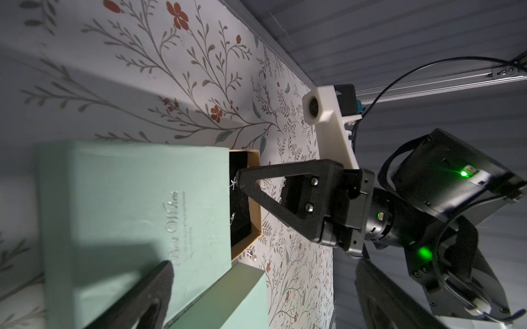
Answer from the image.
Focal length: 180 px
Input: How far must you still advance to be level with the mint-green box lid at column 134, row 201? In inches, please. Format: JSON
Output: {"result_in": 0.3}
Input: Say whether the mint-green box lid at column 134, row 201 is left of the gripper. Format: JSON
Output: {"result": true}
